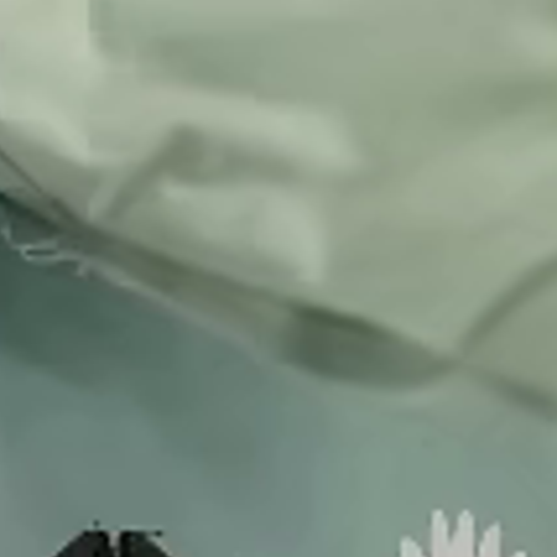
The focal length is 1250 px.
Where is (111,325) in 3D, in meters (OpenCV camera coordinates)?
(-0.052, 0.014, 0.388)

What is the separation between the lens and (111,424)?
0.383m

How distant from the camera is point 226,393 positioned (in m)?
0.421

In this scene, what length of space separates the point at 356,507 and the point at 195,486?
0.082m

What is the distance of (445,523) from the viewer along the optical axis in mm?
501

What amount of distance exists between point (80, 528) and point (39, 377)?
1.88 inches

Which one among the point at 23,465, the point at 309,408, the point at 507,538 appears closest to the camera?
the point at 23,465

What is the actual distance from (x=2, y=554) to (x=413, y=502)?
0.192 metres

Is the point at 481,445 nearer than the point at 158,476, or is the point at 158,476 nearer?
the point at 158,476

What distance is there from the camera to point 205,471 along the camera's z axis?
0.410 metres

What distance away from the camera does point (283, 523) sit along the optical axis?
1.425 ft

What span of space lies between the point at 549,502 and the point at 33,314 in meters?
0.283

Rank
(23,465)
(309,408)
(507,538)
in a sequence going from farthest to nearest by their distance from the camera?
(507,538)
(309,408)
(23,465)

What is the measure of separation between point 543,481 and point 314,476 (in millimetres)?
148

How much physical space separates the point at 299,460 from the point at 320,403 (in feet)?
0.077

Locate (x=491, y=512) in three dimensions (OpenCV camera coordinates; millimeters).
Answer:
(88, 97, 525)

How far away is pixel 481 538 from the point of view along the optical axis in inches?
20.38

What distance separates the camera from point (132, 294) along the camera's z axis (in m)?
0.396

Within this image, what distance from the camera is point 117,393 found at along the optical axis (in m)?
0.387

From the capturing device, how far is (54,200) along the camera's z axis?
36.8 centimetres

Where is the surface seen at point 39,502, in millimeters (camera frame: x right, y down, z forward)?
(-70, 66, 359)

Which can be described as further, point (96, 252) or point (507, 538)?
point (507, 538)
